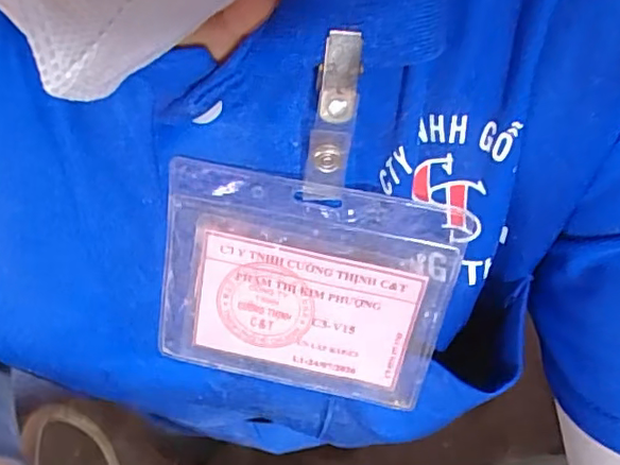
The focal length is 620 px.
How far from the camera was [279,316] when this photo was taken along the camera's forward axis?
0.751 ft

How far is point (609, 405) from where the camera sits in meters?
0.209

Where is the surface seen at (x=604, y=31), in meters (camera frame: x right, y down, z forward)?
(0.085, -0.058, 0.178)

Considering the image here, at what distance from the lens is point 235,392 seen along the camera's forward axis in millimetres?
265

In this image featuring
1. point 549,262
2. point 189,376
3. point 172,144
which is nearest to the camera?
point 172,144

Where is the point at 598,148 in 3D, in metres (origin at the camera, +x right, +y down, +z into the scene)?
(0.086, -0.025, 0.185)

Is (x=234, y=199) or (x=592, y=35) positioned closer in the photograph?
(x=592, y=35)

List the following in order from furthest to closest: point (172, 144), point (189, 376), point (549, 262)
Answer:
point (189, 376) → point (549, 262) → point (172, 144)

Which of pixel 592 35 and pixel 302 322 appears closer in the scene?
pixel 592 35

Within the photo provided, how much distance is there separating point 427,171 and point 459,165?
0.036 ft

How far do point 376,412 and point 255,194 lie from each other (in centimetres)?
10.3

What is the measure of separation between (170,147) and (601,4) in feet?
0.451

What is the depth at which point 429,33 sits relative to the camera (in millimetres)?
178

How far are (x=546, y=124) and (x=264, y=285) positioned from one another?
108 mm

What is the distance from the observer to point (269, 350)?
23.6cm

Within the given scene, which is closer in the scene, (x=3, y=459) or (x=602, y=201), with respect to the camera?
(x=602, y=201)

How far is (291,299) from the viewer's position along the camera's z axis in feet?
0.739

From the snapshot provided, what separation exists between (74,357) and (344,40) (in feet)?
0.579

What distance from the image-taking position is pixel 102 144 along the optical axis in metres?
0.218

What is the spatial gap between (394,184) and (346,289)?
0.138 ft

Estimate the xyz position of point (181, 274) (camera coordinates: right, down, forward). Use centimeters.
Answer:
(-4.7, 1.5, 22.6)

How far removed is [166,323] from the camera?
9.32 inches

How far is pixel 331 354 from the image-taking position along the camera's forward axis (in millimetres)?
233
